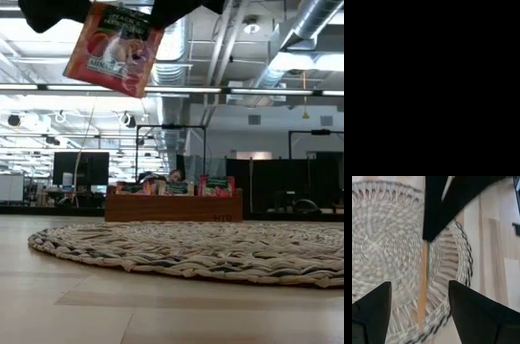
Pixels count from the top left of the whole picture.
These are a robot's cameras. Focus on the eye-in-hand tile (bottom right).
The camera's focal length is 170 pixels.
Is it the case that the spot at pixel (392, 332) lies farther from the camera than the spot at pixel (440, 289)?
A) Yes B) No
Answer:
B
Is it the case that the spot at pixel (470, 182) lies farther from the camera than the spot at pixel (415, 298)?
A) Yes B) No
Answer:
B
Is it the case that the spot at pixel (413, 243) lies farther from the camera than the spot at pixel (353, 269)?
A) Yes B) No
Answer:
A
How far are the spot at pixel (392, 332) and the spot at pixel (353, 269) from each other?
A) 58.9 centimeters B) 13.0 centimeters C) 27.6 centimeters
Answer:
B
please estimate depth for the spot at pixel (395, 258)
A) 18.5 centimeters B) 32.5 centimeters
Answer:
B
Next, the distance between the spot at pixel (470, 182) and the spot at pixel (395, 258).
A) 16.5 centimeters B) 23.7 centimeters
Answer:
B
